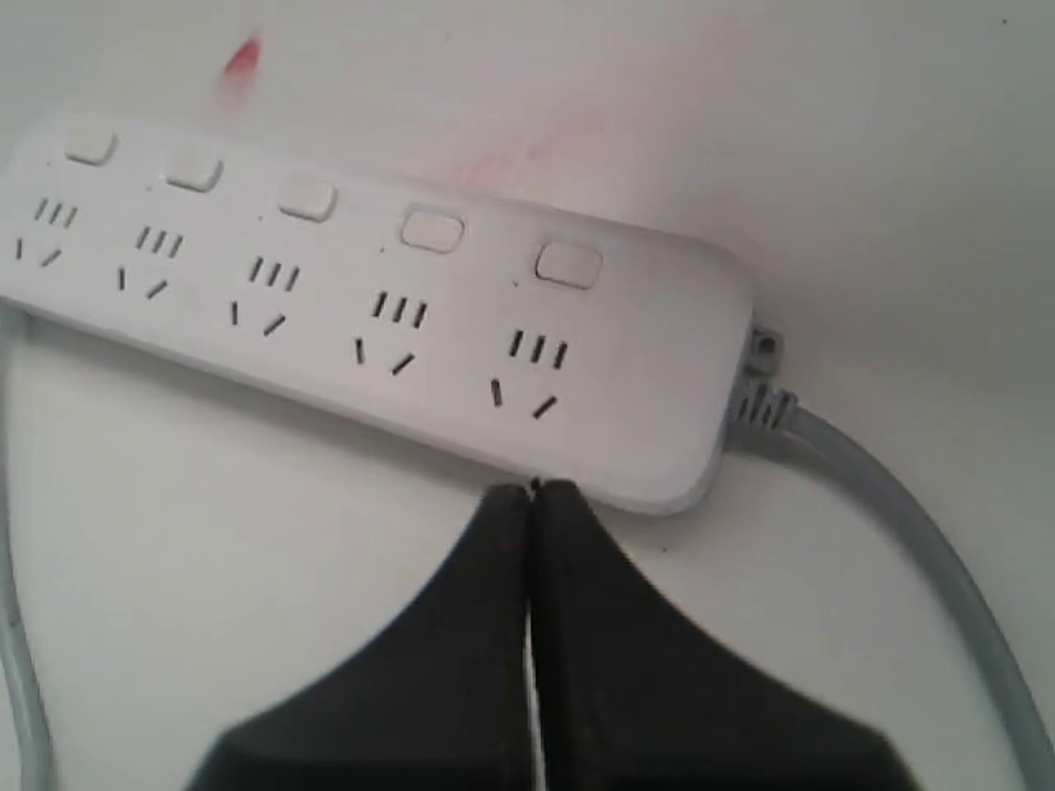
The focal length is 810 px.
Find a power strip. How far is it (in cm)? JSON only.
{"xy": [525, 338], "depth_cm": 20.7}
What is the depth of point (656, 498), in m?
0.193
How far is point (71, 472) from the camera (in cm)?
25.9
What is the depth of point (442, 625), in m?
0.077
